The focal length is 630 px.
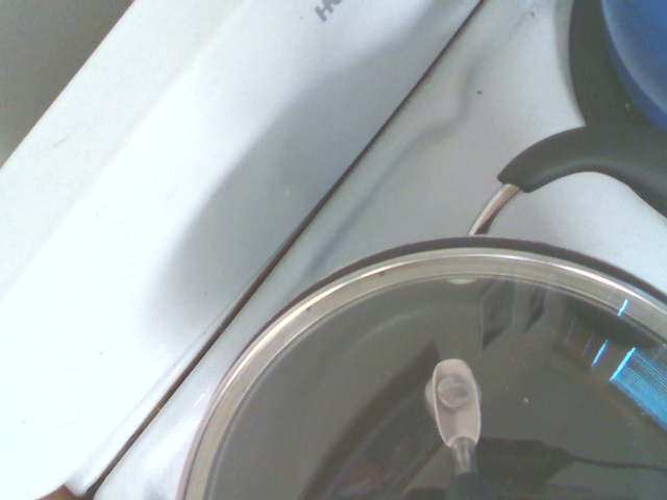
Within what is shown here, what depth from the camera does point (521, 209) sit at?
30.3 cm

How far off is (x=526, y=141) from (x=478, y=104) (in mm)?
29

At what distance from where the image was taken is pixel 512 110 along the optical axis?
304 mm

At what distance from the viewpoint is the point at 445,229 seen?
30.8 centimetres

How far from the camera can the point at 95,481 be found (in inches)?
12.20

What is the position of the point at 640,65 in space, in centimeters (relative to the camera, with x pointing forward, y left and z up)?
(26.5, -12.7, 7.5)

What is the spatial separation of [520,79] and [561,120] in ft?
0.090

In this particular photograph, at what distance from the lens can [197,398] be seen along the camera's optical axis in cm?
31.4

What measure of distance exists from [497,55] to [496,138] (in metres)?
0.040

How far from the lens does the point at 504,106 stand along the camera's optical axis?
305mm

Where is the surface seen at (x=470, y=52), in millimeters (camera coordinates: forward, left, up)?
(305, -65, 92)

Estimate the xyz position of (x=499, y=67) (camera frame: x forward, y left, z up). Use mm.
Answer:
(306, -79, 85)

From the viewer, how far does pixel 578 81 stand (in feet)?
0.980

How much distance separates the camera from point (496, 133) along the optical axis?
30.5 cm

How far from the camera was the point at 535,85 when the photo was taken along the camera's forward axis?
0.304 meters
